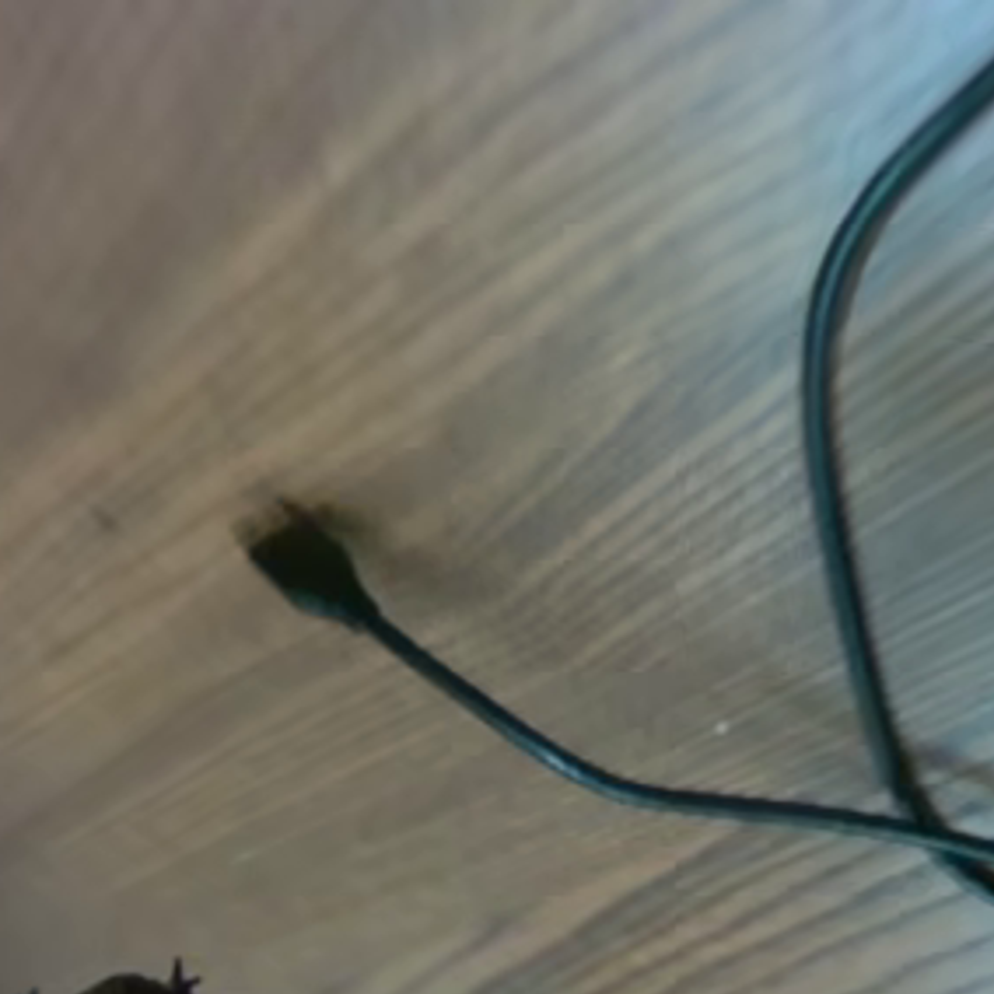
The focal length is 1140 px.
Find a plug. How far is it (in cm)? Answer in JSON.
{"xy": [299, 554], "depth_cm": 26.9}
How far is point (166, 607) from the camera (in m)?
0.293
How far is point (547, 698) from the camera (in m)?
0.261
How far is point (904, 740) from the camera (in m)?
0.232
